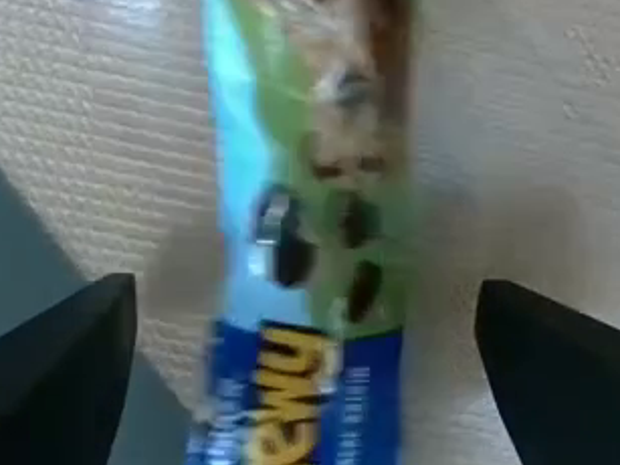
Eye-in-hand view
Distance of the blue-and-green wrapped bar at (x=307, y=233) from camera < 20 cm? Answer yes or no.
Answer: Yes
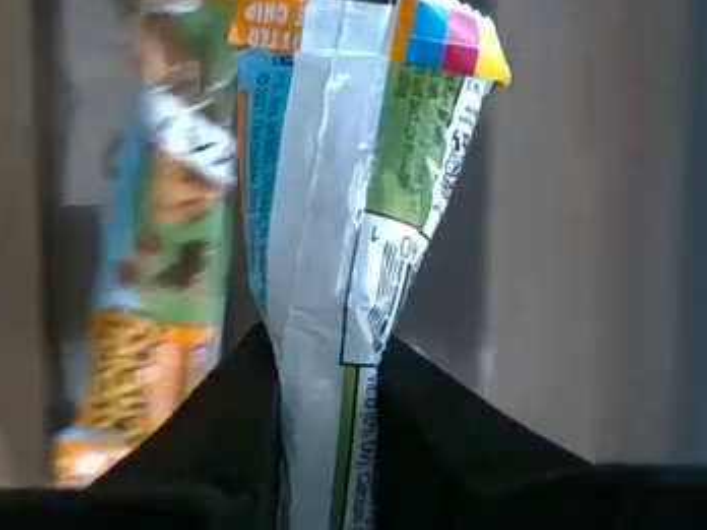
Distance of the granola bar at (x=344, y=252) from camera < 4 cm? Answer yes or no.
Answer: No
